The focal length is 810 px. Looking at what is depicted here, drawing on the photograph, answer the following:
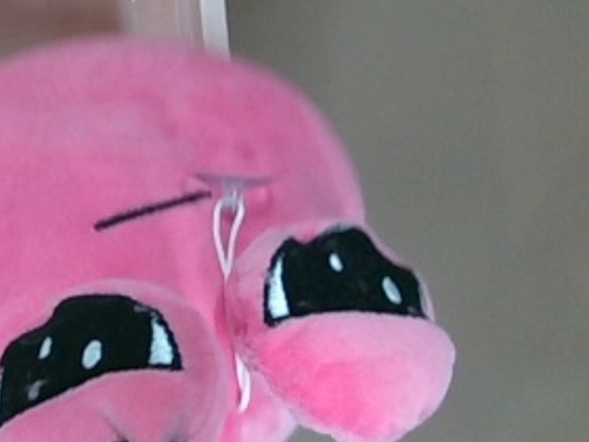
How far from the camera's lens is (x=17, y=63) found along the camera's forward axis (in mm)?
250

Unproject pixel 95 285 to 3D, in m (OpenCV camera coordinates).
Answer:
(-0.047, 0.015, 0.186)

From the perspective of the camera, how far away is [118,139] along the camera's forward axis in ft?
0.764

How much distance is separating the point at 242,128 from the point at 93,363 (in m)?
0.093

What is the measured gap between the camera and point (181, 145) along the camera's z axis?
0.230 m

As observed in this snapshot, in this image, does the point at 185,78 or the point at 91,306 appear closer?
the point at 91,306

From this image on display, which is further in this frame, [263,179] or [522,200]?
[522,200]

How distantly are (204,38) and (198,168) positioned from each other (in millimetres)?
158

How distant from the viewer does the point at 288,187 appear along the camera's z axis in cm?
22.3

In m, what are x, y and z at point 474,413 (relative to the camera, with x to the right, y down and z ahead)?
(0.120, 0.130, 0.570)

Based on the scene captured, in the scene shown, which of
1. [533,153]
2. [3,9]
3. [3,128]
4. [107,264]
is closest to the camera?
[107,264]

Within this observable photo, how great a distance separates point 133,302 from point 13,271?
62 mm

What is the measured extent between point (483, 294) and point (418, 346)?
0.398 metres

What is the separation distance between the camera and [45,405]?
0.515 ft

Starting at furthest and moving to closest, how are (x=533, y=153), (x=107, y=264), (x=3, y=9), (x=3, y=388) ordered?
(x=533, y=153)
(x=3, y=9)
(x=107, y=264)
(x=3, y=388)

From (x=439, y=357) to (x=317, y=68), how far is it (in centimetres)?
37.1

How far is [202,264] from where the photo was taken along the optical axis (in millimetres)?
214

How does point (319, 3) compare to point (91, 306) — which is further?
point (319, 3)

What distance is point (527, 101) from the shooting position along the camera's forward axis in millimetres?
566

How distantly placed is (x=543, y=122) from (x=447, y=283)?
0.421 ft

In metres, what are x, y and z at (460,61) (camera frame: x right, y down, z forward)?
(0.109, -0.107, 0.553)

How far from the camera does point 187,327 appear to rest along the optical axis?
17.5 centimetres

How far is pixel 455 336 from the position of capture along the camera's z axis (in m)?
0.563
